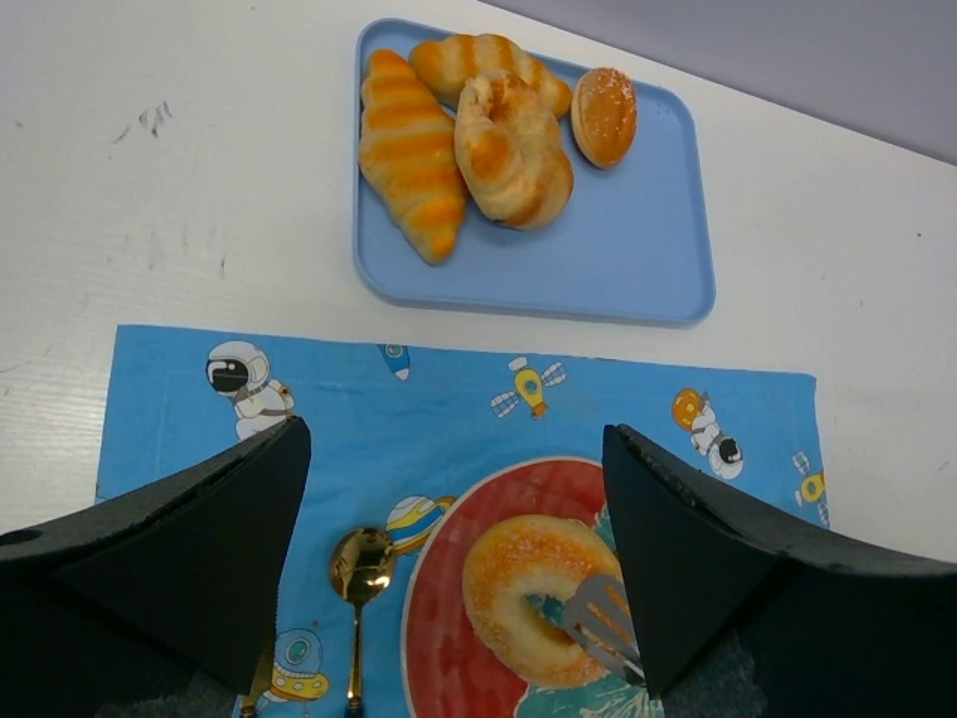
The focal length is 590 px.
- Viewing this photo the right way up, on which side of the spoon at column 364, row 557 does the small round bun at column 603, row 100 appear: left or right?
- Right.
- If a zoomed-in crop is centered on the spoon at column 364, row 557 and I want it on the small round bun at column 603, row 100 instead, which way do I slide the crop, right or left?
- Right.
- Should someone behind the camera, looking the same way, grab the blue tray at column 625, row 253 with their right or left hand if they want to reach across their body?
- Left.
